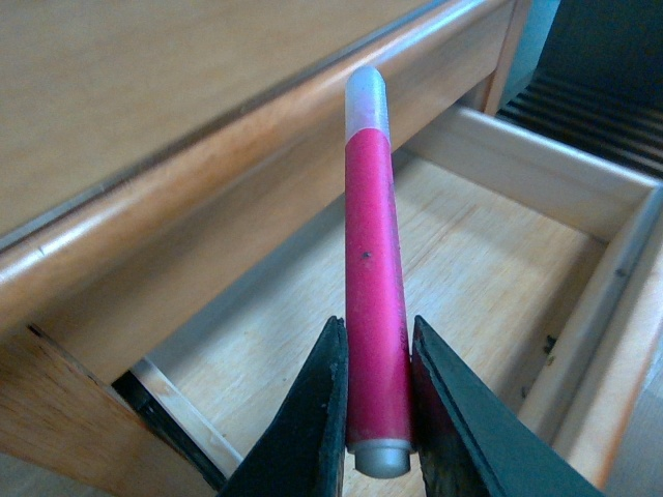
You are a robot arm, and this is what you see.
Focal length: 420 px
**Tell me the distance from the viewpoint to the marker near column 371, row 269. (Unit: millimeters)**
Around 103 millimeters.

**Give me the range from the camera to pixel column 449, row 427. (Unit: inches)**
Around 2.7 inches.

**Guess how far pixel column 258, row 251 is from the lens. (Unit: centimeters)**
Around 22.4 centimeters.

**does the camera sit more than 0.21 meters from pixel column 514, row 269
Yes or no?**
Yes.

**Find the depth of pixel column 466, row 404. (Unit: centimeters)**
Around 7.0 centimeters.

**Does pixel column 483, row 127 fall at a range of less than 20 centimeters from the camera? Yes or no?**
No.

